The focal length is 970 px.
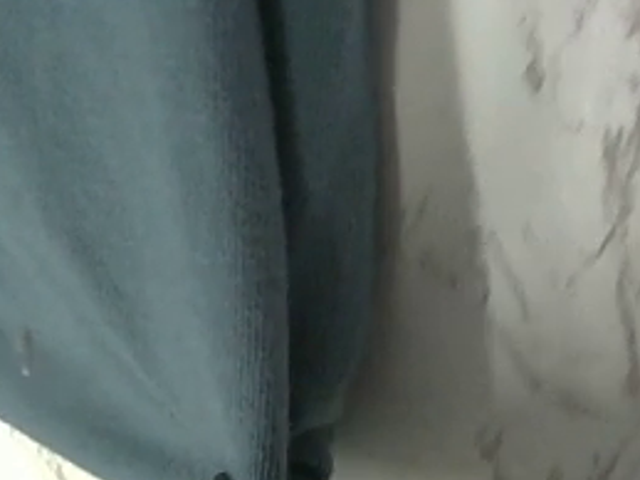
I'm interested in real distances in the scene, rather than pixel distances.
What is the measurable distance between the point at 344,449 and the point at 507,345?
1.70 inches

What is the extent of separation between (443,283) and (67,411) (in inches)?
4.44

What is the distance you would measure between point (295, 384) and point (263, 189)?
29 mm

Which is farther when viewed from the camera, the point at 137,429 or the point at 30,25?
the point at 137,429

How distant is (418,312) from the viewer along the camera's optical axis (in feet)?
0.410

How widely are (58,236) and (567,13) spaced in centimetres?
10.7

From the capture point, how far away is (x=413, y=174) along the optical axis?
0.118 m

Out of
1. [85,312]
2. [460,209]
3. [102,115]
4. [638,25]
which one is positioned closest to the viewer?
[638,25]

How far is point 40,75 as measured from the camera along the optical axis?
16.2cm

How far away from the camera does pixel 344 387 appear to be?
0.137 m

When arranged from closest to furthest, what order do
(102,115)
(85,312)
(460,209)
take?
(460,209) → (102,115) → (85,312)

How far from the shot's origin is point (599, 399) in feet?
0.353

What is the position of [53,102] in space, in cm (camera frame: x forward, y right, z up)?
(16.1, -4.4, 2.2)

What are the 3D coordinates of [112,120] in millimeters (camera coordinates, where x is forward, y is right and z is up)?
(148, -31, 18)

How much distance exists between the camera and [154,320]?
0.158m

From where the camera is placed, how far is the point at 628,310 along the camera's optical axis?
0.101 meters

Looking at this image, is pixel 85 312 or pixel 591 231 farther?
pixel 85 312

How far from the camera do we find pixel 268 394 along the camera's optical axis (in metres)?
0.130

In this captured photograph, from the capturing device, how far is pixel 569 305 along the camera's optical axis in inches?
4.19

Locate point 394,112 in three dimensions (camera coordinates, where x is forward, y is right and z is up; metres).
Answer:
(0.116, 0.009, 0.015)

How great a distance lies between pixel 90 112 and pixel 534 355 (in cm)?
8.0

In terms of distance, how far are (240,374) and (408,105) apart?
4.3 centimetres

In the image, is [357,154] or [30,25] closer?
[357,154]
